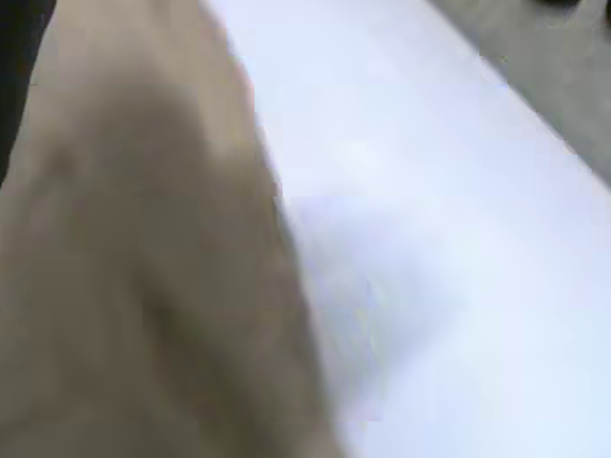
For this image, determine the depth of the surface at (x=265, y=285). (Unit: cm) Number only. 29.1
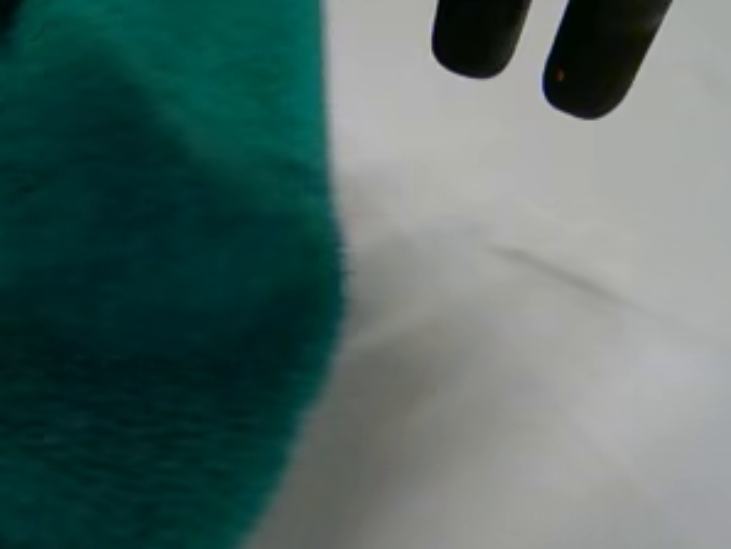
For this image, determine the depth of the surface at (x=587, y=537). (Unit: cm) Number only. 21.5
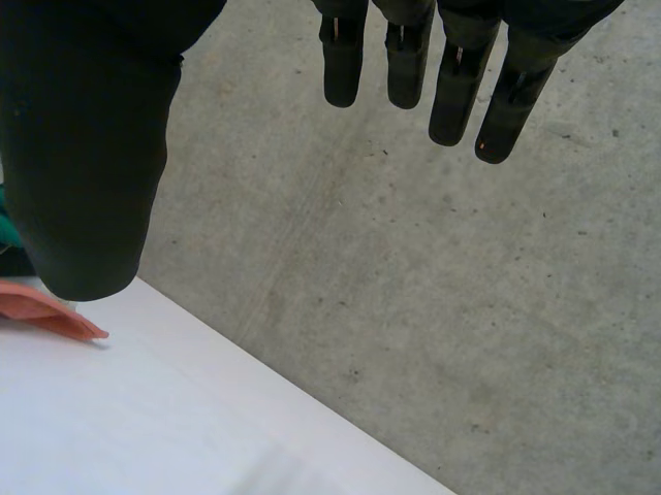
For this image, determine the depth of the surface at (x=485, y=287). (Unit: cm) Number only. 63.3
